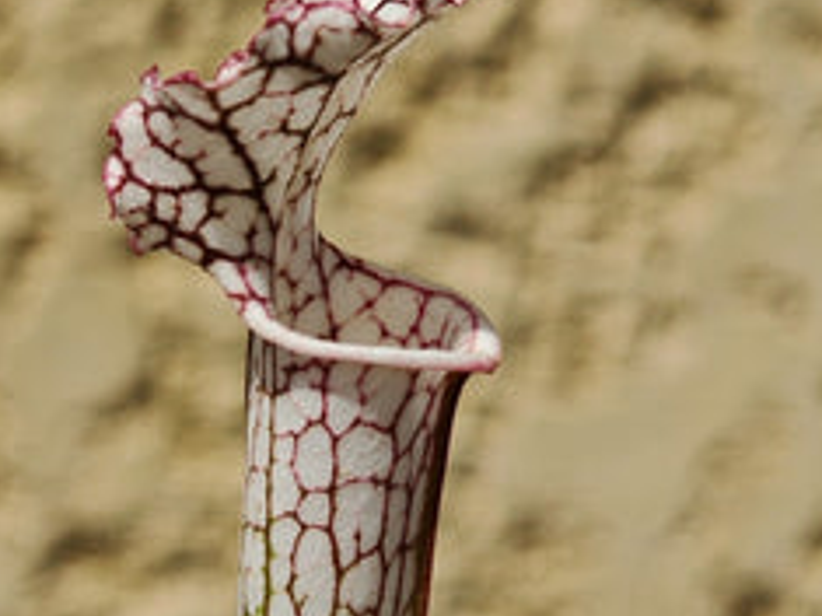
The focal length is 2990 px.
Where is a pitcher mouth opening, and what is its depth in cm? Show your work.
Pixel: (386, 355)
Endpoints: (246, 327), (501, 355)
Apparent span = √((501 - 246)² + (355 - 327)²) = 257 px
Real span ≈ 3.7 cm
Depth = focal length × real span / apparent span = 2990 × 3.7 / 257 = 43.0 cm
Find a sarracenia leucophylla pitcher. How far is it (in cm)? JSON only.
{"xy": [306, 593], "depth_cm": 43.0}
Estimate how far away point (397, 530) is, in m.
0.43
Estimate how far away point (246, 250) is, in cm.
43.8
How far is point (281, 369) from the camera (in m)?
0.43
